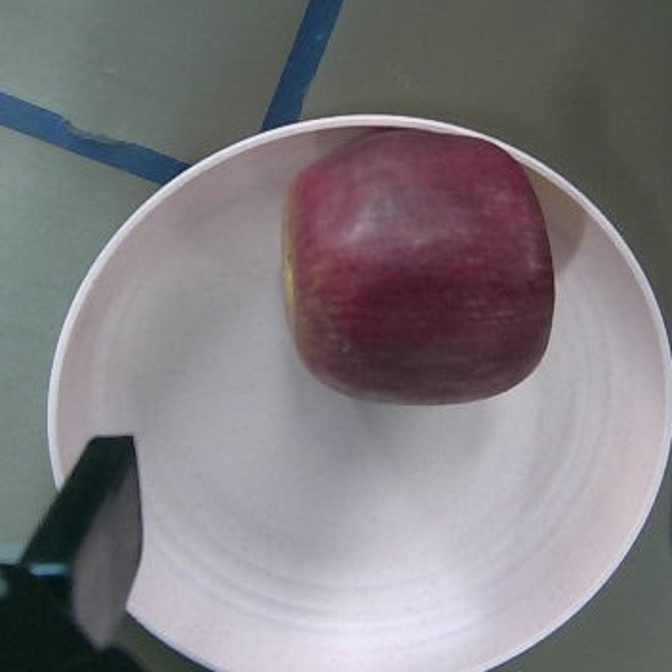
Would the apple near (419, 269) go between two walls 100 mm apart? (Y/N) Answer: Y.
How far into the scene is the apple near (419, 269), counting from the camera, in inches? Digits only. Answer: 8
